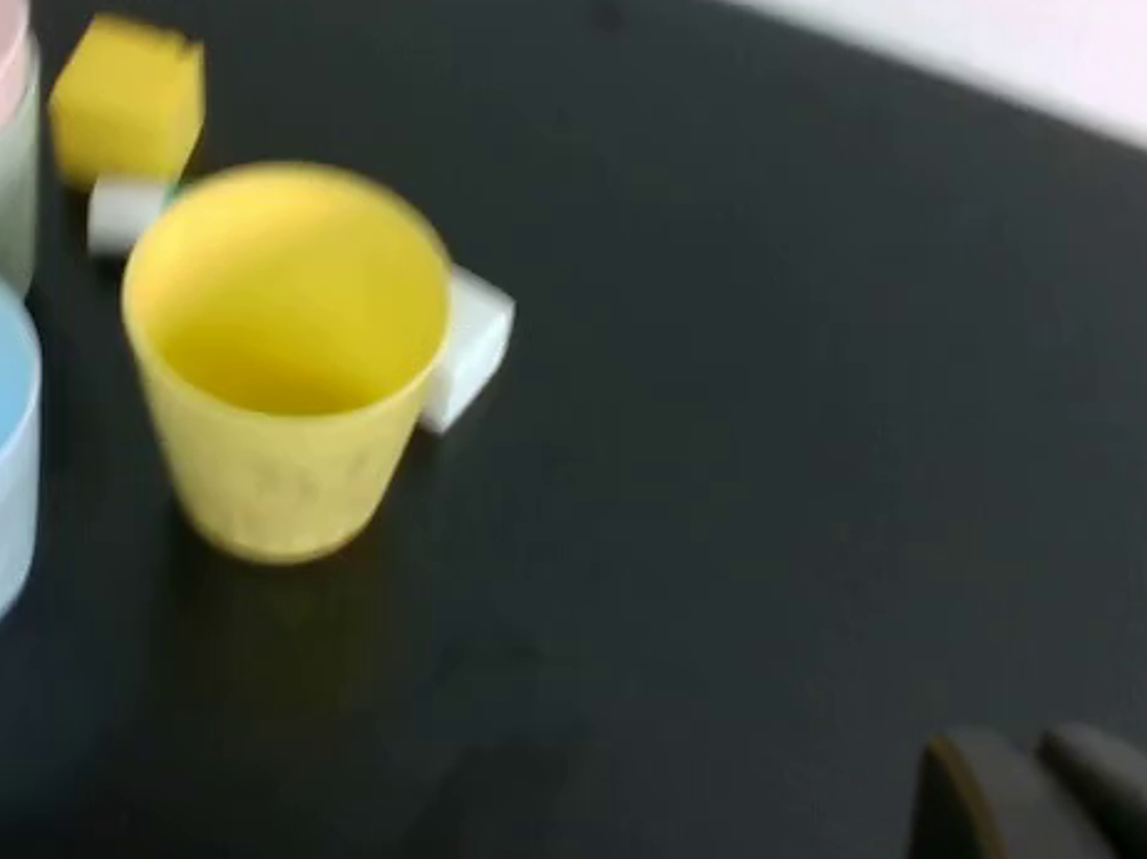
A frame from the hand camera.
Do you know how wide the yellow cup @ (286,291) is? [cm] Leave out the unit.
7.3

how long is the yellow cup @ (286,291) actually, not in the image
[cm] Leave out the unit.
10.2

